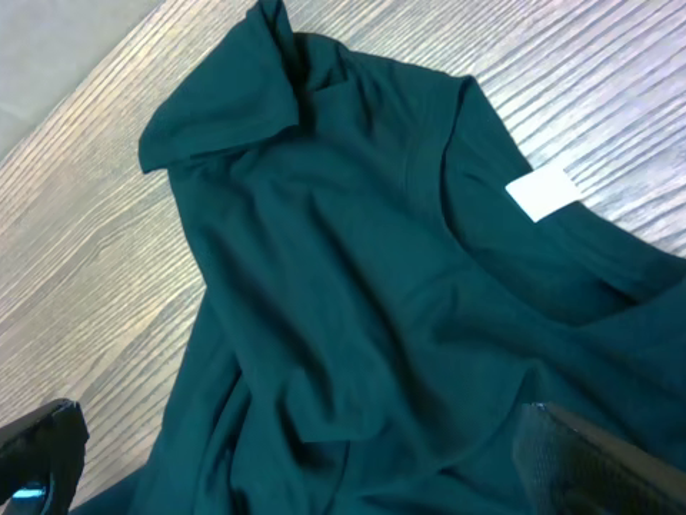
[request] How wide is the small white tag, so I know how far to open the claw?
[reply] Around 1.3 inches.
